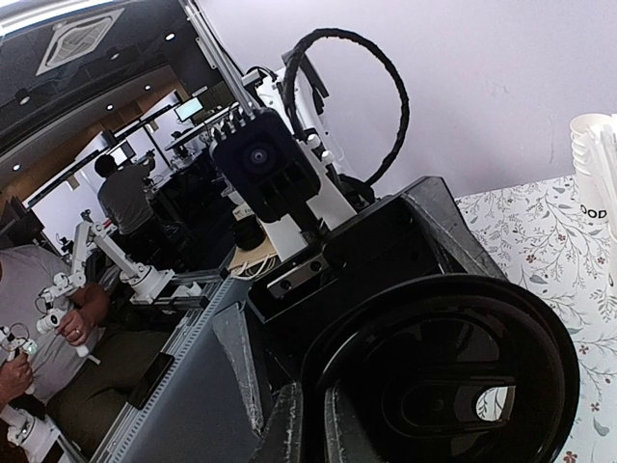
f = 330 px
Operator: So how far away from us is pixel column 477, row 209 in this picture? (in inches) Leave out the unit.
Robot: 25.0
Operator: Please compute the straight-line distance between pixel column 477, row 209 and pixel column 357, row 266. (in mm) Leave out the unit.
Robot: 574
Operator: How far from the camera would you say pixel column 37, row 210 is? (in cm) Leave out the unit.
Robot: 256.9
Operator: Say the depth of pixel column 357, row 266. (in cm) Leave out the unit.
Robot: 17.0
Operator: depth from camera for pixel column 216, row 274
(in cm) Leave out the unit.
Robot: 91.4
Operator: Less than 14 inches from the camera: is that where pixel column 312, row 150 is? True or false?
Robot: true
